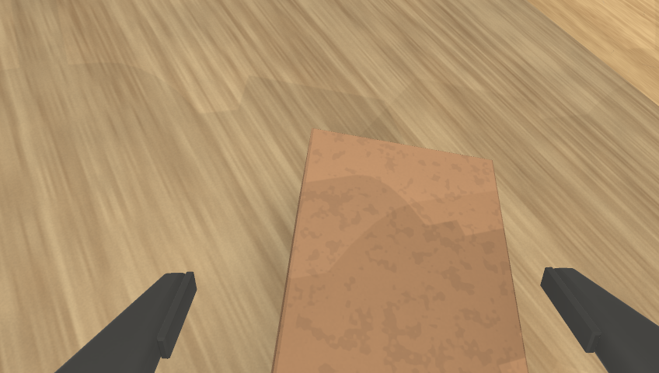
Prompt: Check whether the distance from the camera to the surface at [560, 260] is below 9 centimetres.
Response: no

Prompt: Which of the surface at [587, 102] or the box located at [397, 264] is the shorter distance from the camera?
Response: box located at [397, 264]

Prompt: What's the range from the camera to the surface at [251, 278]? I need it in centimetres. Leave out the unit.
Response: 16.2

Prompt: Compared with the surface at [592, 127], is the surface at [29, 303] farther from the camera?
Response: no

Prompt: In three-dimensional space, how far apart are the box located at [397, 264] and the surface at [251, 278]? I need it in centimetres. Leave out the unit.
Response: 6.4

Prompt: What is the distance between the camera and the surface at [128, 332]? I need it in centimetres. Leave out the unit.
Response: 9.8

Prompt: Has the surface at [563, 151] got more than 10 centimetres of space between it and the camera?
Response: yes

